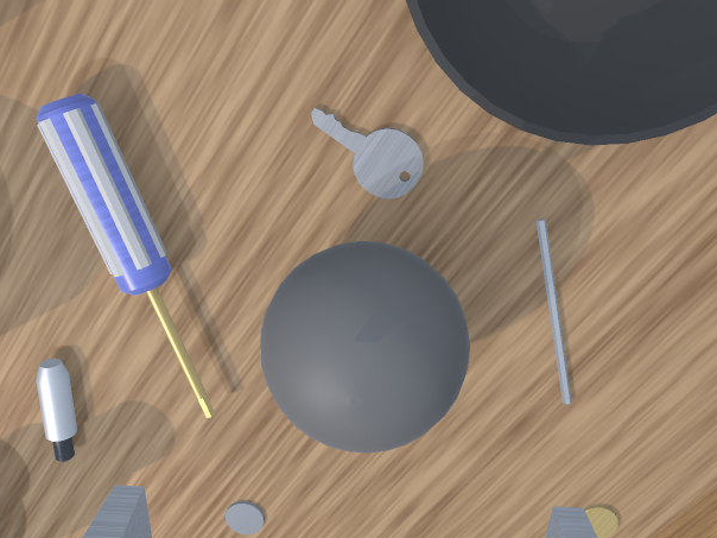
the ball at column 365, row 347 or the coin at column 245, row 518 farther away = coin
the screwdriver at column 113, row 210 camera distance (m) = 0.23
distance from the screwdriver at column 113, row 210 to the coin at column 245, row 518 (m) = 0.16
camera range to the spot at column 247, row 219 (m) = 0.25
foreground pick, the key at column 378, row 156 vs the plug at column 57, row 407 = key
the spot at column 651, row 187 depth from viewpoint (m) = 0.23
the spot at column 643, row 307 distance to camera (m) = 0.25
camera range to the spot at column 651, row 311 (m) = 0.25
